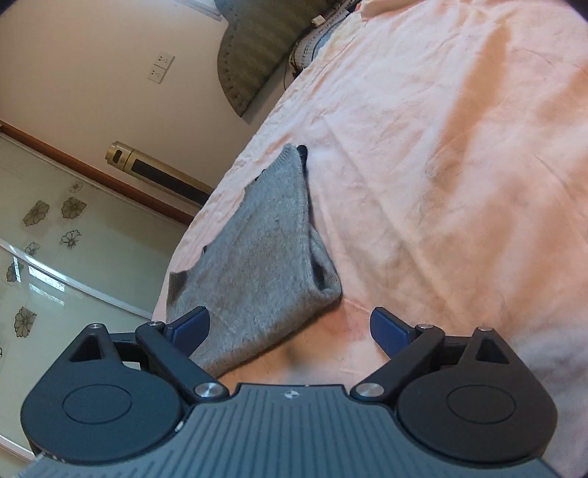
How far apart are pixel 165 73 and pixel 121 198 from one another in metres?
0.79

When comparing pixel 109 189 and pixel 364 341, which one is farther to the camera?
pixel 109 189

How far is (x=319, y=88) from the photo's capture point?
37.8cm

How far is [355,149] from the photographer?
0.22 m

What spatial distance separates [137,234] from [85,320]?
0.65 m

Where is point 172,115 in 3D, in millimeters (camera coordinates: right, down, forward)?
(-613, -679, 1224)

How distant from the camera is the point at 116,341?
7.5cm

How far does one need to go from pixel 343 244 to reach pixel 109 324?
1.10 meters

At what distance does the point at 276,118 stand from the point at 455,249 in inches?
19.41

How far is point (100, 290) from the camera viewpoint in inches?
38.78

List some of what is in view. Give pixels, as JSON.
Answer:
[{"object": "grey knitted garment", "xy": [257, 257]}]

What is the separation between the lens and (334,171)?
23.9 centimetres

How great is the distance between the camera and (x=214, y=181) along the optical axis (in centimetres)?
148.7

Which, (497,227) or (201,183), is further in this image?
(201,183)

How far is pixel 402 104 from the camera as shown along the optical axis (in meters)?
0.19

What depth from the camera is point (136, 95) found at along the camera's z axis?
1128 mm

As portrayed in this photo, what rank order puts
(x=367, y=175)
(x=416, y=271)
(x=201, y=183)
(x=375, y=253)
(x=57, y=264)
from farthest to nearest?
1. (x=201, y=183)
2. (x=57, y=264)
3. (x=367, y=175)
4. (x=375, y=253)
5. (x=416, y=271)

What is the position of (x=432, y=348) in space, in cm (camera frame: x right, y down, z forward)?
(4.4, 3.1, 7.2)
